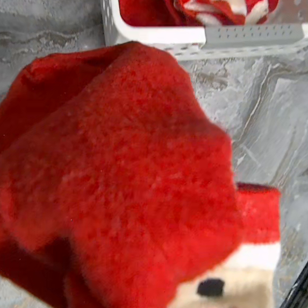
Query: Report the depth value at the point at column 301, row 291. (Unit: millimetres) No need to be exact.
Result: Its depth is about 335 mm.
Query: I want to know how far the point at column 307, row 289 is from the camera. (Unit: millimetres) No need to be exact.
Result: The point at column 307, row 289 sits about 336 mm away.
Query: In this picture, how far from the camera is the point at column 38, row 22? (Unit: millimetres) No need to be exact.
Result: About 298 mm.
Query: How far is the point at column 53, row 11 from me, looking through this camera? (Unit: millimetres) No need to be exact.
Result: Estimated at 303 mm.
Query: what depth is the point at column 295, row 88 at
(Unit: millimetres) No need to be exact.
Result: Its depth is about 359 mm.
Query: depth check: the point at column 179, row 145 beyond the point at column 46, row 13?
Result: no
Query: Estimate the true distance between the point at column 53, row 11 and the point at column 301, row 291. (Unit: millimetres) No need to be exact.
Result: Straight line: 309 mm.
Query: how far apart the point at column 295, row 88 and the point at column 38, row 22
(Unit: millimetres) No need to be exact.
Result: Roughly 250 mm in a straight line.
